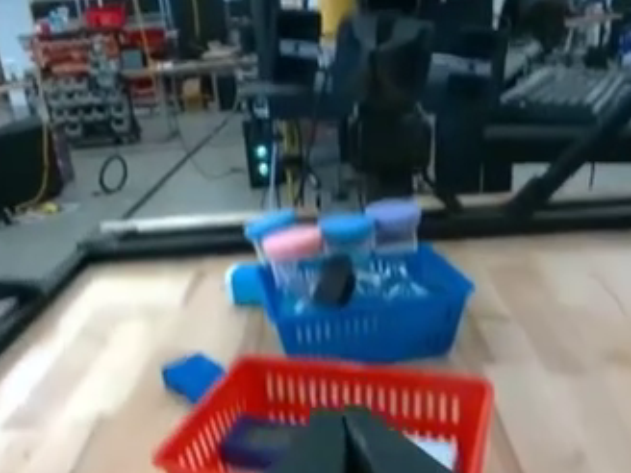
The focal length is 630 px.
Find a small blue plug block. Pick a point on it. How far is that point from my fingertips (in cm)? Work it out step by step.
Where the fingertips would meet: at (342, 429), depth: about 11.0 cm
Small blue plug block: at (191, 373), depth: about 46.9 cm
Forward = object depth - fingertip depth = 46.9 - 11.0 = 35.9 cm
Right of the fingertips: about -8.0 cm
Down from the fingertips: about 2.1 cm
Total distance = sqrt(forward^2 + right^2 + down^2) = sqrt(35.9^2 + (-8.0)^2 + 2.1^2) = 36.8 cm
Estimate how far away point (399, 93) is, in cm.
47.9
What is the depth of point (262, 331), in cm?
54.9
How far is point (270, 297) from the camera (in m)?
0.465
